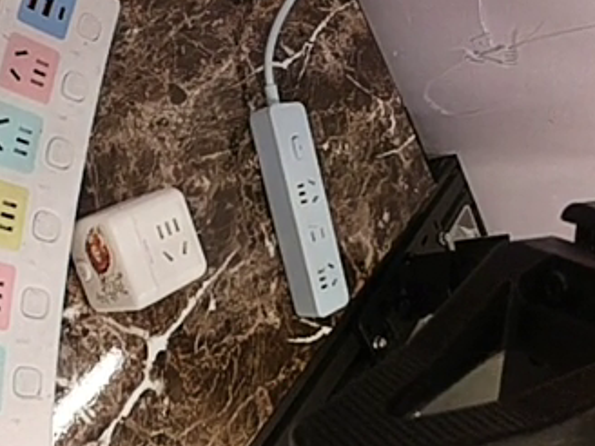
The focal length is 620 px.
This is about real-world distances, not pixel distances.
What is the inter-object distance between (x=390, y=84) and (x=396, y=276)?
0.715 feet

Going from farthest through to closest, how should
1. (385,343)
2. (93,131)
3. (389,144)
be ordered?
(389,144) > (385,343) > (93,131)

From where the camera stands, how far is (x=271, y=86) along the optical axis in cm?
49.8

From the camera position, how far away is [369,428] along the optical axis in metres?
0.091

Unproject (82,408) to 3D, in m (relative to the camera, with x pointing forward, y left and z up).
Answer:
(0.352, 0.132, -0.110)

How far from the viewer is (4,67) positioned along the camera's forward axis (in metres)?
0.311

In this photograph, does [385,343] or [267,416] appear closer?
[267,416]

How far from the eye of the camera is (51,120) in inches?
13.06

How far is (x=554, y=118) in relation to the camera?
675 mm

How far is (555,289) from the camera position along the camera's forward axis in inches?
4.89

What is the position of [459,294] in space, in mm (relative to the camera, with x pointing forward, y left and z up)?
(125, -34, -15)

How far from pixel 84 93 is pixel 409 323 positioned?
1.267 feet

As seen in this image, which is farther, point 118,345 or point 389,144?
point 389,144

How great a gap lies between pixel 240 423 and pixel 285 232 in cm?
15.2

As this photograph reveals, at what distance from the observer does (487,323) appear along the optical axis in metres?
0.123

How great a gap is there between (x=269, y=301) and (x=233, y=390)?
7.9 cm

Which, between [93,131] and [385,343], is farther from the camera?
[385,343]

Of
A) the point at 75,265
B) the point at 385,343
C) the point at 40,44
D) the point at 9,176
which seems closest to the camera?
the point at 9,176

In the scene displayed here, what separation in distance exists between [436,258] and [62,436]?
0.388m

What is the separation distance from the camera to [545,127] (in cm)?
68.7

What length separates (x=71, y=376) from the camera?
0.351m

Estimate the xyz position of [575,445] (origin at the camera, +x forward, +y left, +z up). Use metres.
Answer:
(0.088, -0.044, -0.035)
